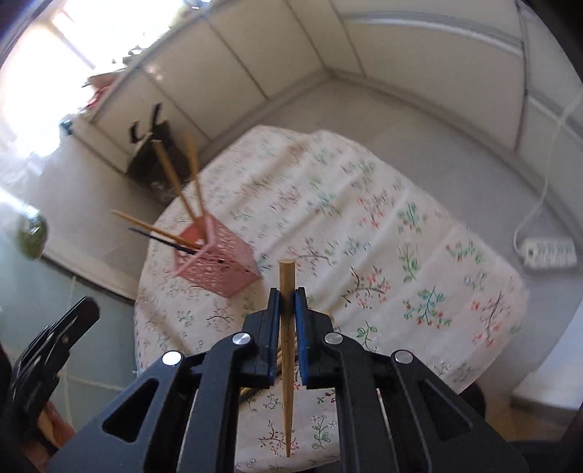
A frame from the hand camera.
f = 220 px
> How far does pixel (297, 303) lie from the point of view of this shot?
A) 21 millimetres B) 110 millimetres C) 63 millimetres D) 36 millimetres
B) 110 millimetres
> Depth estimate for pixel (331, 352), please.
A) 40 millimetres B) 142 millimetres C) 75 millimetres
C) 75 millimetres
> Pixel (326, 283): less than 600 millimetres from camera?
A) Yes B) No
A) Yes
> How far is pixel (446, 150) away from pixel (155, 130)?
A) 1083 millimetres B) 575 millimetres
A) 1083 millimetres
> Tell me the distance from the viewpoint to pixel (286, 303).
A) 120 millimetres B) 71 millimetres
A) 120 millimetres
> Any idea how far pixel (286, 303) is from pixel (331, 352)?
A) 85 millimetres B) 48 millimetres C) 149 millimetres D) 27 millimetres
B) 48 millimetres
